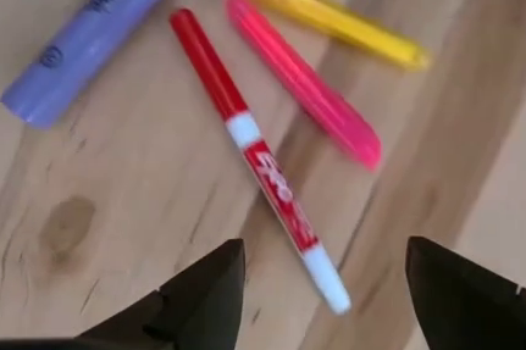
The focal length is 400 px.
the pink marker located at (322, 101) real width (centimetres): 1.2
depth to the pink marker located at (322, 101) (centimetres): 15.9
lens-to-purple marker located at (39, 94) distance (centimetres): 14.4
